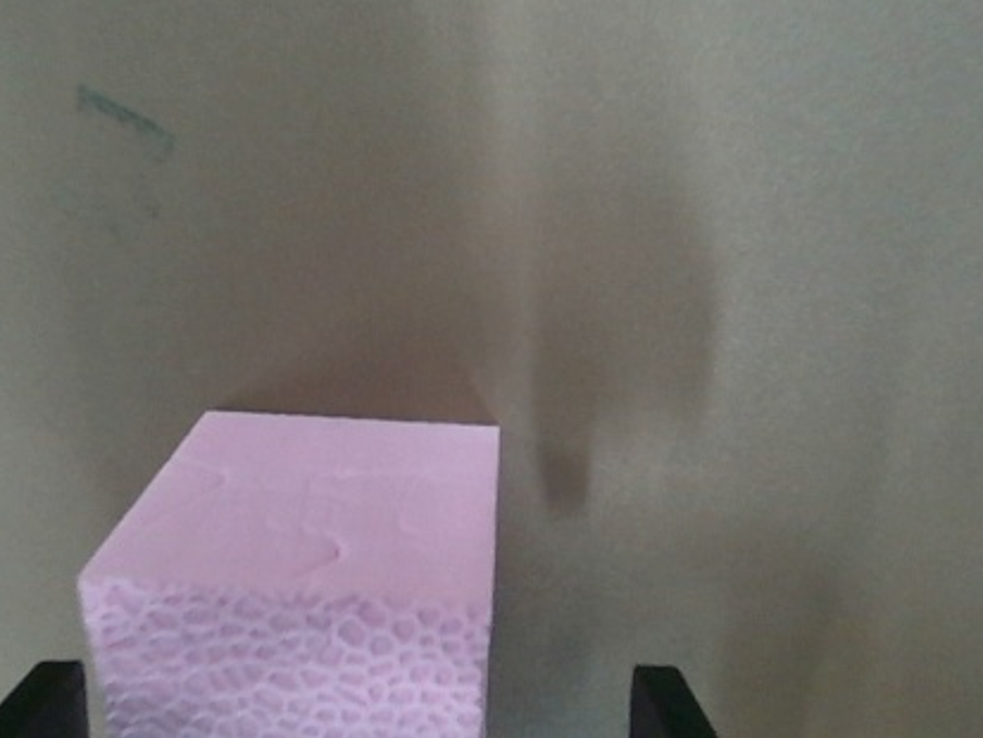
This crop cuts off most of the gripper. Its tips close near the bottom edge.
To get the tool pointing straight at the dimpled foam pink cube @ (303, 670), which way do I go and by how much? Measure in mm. 6 mm left and 21 mm up.
